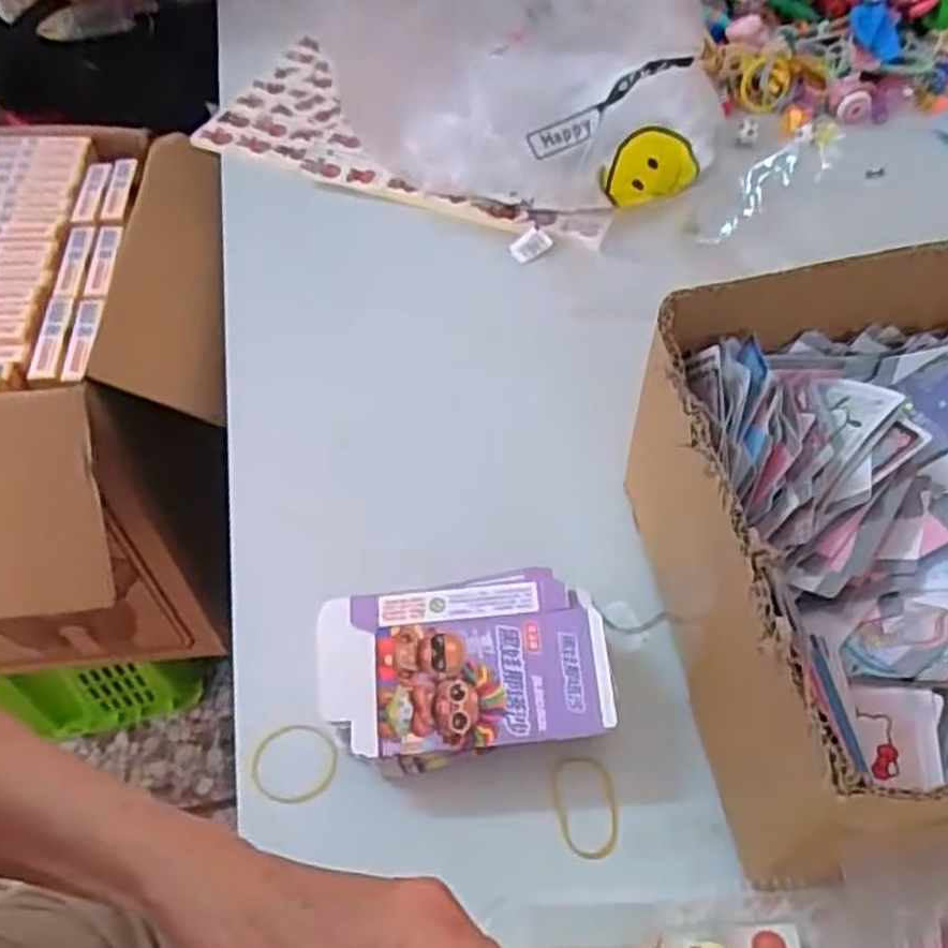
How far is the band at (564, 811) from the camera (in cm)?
44.8
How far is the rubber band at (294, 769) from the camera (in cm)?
45.6
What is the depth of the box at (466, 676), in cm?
45.8
